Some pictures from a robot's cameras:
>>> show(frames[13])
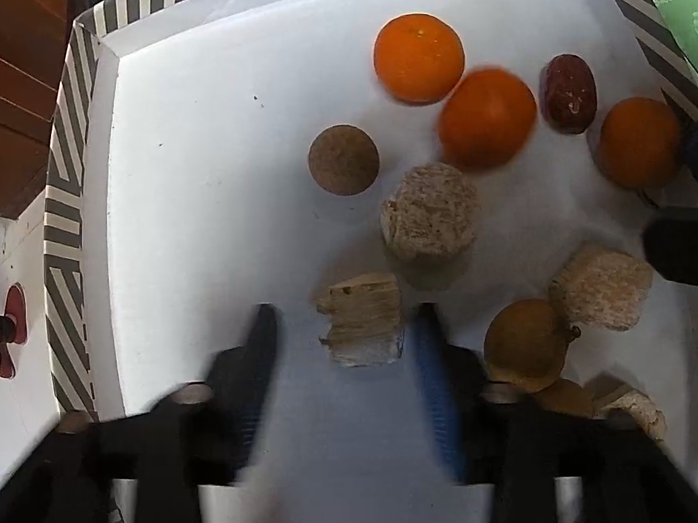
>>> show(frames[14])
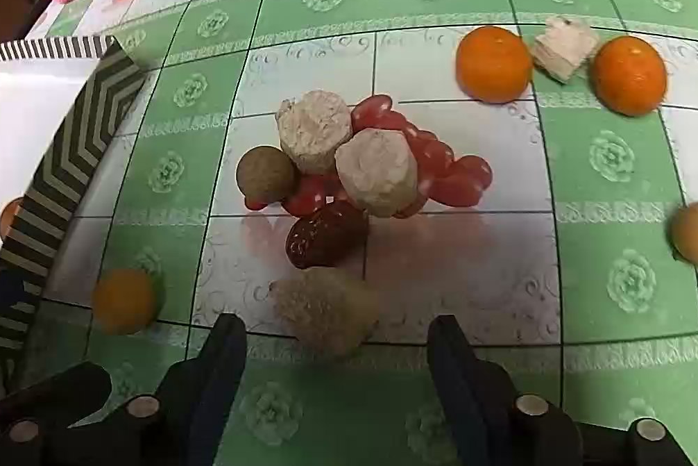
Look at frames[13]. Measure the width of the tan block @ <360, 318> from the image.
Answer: 2.0 centimetres
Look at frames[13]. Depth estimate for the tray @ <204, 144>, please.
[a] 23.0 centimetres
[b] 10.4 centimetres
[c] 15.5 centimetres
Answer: c
